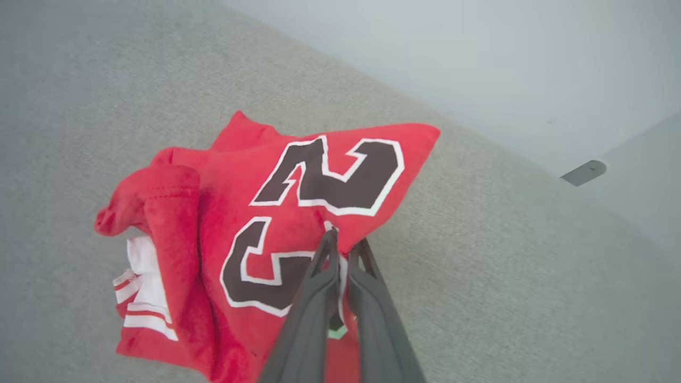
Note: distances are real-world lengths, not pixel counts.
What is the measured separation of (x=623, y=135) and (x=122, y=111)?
2.094ft

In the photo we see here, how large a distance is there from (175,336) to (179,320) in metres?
0.028

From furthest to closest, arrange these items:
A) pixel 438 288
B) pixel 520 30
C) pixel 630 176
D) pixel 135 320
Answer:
pixel 630 176, pixel 520 30, pixel 438 288, pixel 135 320

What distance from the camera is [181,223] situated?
148 mm

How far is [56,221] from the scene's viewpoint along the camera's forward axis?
20.7cm

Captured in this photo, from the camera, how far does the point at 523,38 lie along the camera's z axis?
32.9 cm

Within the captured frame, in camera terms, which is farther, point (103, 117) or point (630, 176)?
point (630, 176)

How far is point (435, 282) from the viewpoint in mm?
229

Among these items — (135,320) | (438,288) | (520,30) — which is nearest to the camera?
(135,320)

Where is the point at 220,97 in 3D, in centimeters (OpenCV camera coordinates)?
(-12.5, -9.8, 27.3)

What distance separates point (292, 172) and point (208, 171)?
91mm

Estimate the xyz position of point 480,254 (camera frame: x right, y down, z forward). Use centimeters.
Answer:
(13.4, 6.1, 24.9)

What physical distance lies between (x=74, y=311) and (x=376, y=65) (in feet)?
1.594

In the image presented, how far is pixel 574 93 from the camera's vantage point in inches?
13.82

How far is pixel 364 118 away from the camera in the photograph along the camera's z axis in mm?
293

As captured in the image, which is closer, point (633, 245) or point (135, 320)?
point (135, 320)

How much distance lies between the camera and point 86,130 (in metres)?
0.238

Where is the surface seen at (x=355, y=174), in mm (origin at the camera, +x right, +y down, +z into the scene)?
(6, -6, 101)

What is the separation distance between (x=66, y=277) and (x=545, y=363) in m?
0.404

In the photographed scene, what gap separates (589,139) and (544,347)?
343mm

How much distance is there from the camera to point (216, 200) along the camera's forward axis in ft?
0.540

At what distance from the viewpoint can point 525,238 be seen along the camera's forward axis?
26.7 centimetres

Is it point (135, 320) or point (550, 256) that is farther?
point (550, 256)
